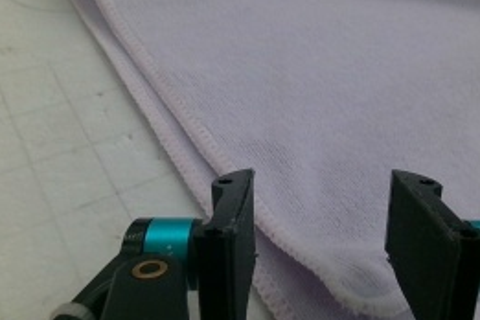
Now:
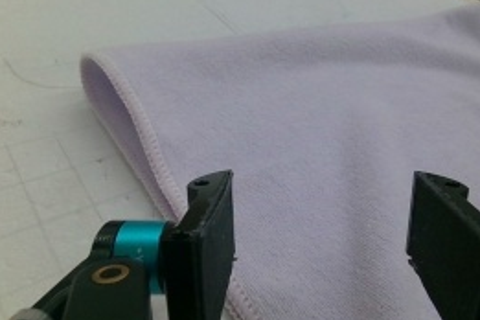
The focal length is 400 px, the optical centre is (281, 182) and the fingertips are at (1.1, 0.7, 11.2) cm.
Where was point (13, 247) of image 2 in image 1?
[0, 189]
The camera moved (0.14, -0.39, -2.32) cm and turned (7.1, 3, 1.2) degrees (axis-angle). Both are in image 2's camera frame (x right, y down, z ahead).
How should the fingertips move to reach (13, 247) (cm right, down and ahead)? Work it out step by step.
Same point in image 1: (0, 189)
Lens distortion: small
Without the rotation = (0, 189) rotated by (-7.1, -3, -1.2) degrees = (-35, 247)
Shift in x = -35 - 13 = -48 px
Pixels from centre = -35 - 281 = -316 px
Depth = (focal length * move right - pixels from centre * move ahead) / shift = (400 * 0.14 - (-316) * (-2.32)) / (-48) = (56 - 733.12) / (-48) = -677.12 / (-48) = 14.1 cm
Right of the camera: about -9.6 cm
Down from the camera: about 2.3 cm
Offset = (right, down, depth) - fingertips = (-9.6, 2.3, 14.1) - (1.1, 0.7, 11.2) = (-10.7, 1.6, 2.9) cm
Between the fingers? no
